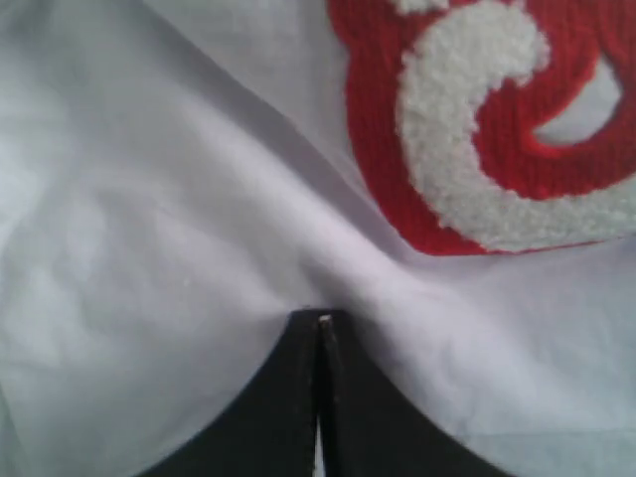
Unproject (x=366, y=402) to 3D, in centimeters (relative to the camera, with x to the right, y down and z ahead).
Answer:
(0.8, 2.9, 7.7)

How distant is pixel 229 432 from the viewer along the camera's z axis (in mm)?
68

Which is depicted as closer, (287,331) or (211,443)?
(211,443)

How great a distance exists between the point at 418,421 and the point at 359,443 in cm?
1.1

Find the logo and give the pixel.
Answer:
[477, 149]

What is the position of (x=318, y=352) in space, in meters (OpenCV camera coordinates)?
(0.000, 0.027, 0.096)

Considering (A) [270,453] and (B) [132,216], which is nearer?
(A) [270,453]

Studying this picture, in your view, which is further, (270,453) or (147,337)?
(147,337)

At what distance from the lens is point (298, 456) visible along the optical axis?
0.062 m

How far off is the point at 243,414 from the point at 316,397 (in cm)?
2.8

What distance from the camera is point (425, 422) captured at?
7.2 centimetres

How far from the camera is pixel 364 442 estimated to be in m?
0.066

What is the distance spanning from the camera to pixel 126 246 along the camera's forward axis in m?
0.119

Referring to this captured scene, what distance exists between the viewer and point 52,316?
122 mm

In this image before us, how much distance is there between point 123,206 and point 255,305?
4.0 centimetres

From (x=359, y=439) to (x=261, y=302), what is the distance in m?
0.057

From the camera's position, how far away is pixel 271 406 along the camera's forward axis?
0.076 meters

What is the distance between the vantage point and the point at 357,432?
68 mm
